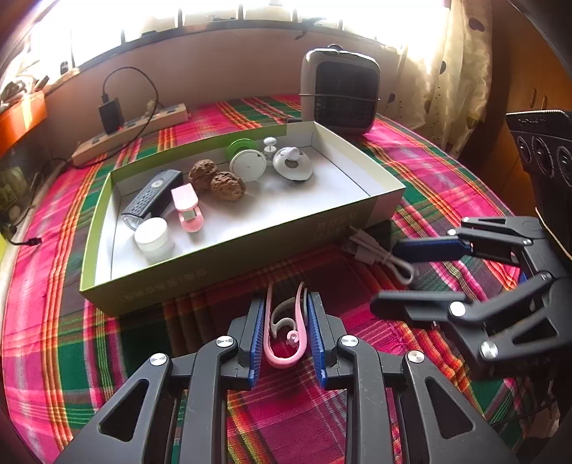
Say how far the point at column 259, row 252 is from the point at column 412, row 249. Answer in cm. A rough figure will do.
11 centimetres

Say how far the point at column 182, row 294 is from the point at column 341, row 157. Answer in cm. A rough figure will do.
19 centimetres

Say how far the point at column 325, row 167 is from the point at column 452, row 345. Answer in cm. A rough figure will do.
20 centimetres

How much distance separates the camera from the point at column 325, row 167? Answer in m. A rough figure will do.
0.22 metres

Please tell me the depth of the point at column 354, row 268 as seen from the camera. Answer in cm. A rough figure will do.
15 centimetres

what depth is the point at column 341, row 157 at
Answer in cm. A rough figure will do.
21 centimetres

